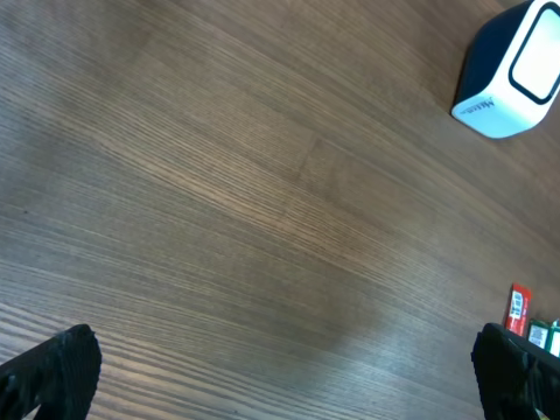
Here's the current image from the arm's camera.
Operator: Estimate, in the real 3D scene, the distance from the spot at column 114, row 305 to the spot at column 278, row 219. Measure in inches. Number only.
Robot: 5.8
Operator: The spot at column 20, row 306 and the spot at column 278, row 219: which one is nearer to the camera?
Robot: spot at column 20, row 306
Operator: Please report the distance between the lens and the spot at column 221, row 133. Measure in inches. Number only.
Robot: 12.6
Operator: In terms of distance to the camera, which is greater: the spot at column 83, row 205 or the spot at column 330, row 251?
Robot: spot at column 330, row 251
Operator: How far is the spot at column 330, row 251 located from the spot at column 130, row 368? Measure in inches. Number only.
Robot: 7.7
Operator: the depth at the spot at column 130, row 368? Measure in inches. Number only.
Robot: 11.4
